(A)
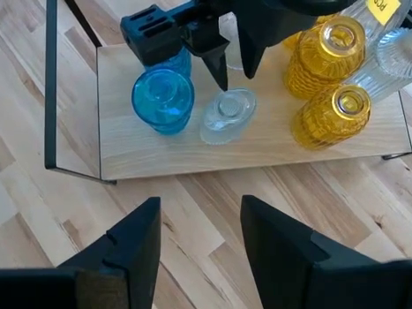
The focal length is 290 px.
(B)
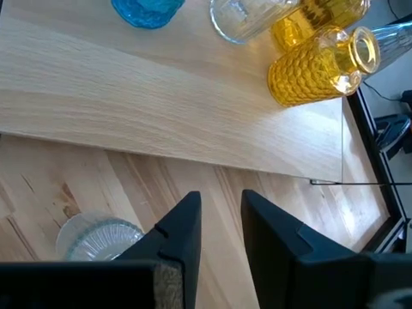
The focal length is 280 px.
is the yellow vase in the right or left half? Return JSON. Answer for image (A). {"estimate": "right"}
